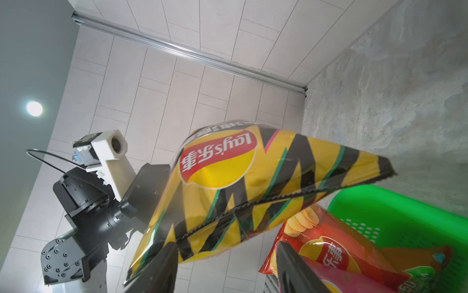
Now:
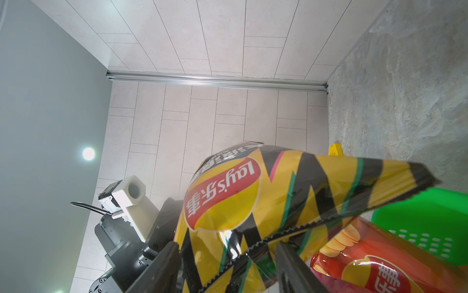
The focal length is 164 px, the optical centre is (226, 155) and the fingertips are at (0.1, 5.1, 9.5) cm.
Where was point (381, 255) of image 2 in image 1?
[332, 236]
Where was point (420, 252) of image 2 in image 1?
[359, 235]
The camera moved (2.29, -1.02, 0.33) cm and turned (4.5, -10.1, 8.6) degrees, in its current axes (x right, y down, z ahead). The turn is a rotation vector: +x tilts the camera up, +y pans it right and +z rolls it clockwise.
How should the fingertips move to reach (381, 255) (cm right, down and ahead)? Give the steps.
Match in image 1: (332, 236)
Lens distortion: small, but non-square pixels can throw off triangulation
Depth by eye ≈ 18.7 cm
Right of the camera ≈ 17.7 cm
Down from the camera ≈ 10.6 cm
Offset = (right, down, depth) - fingertips = (17.7, 10.6, 18.7) - (0.1, 5.1, 9.5) = (17.6, 5.5, 9.2) cm
Between the fingers? no
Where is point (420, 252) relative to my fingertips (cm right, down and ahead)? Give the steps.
Match in image 1: (359, 235)
Lens distortion: small, but non-square pixels can throw off triangulation
Depth by eye ≈ 18.0 cm
Right of the camera ≈ 21.4 cm
Down from the camera ≈ 9.9 cm
Offset = (right, down, depth) - fingertips = (21.4, 9.9, 18.0) - (0.1, 5.1, 9.5) = (21.3, 4.8, 8.5) cm
Between the fingers? no
